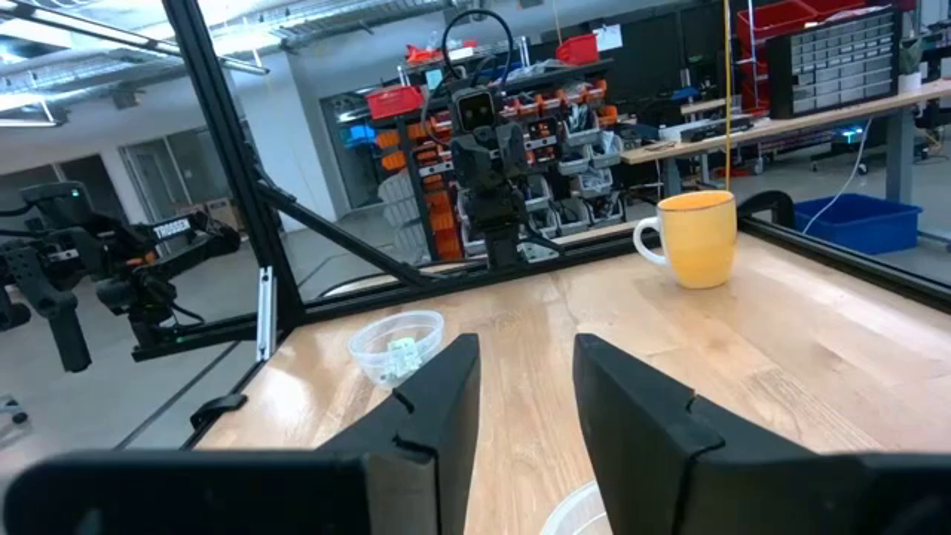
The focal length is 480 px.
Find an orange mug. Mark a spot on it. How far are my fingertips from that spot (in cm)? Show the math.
Where the fingertips would meet: at (524, 352), depth ≈ 10.9 cm
Orange mug: at (694, 222), depth ≈ 52.9 cm
Ahead = object depth - fingertip depth = 52.9 - 10.9 = 42.0 cm
Right of the fingertips ≈ 22.9 cm
Down from the fingertips ≈ -7.1 cm
Total distance = √(ahead² + right² + down²) = √(42.0² + 22.9² + (-7.1)²) = 48.4 cm
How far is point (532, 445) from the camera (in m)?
0.37
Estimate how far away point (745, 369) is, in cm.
39.9
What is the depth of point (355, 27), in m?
4.94
